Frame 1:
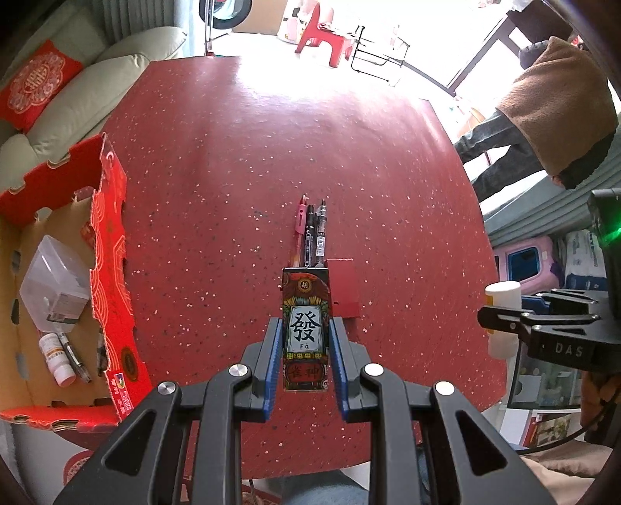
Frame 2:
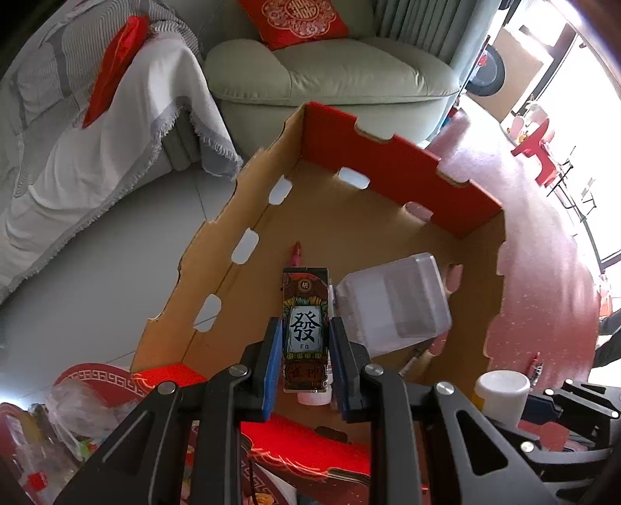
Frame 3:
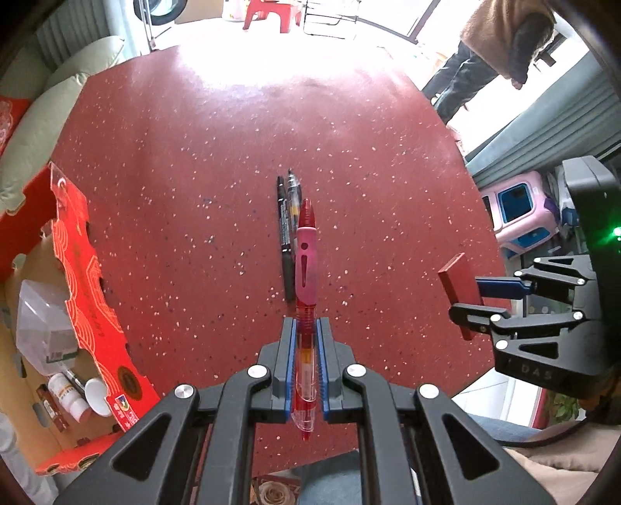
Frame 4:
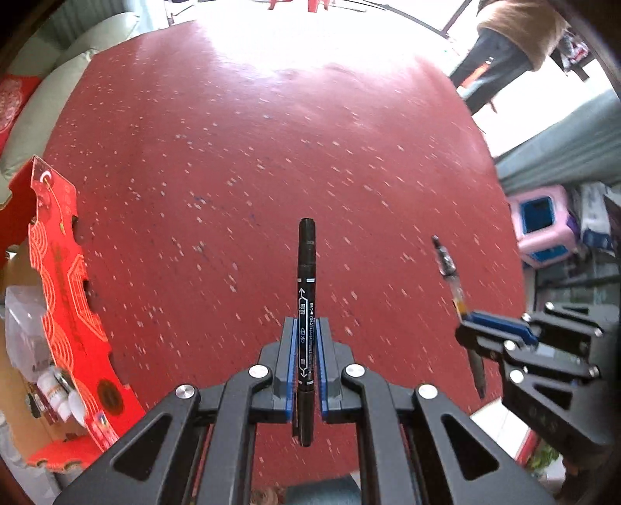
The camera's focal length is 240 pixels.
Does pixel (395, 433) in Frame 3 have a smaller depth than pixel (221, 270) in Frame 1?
yes

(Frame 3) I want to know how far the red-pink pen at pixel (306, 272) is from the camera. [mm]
120

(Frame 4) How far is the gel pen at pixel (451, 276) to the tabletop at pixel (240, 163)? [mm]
226

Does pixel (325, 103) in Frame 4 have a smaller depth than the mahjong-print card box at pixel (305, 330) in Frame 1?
no

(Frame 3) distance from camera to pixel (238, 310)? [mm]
224

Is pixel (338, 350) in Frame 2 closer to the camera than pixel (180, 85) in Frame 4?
yes

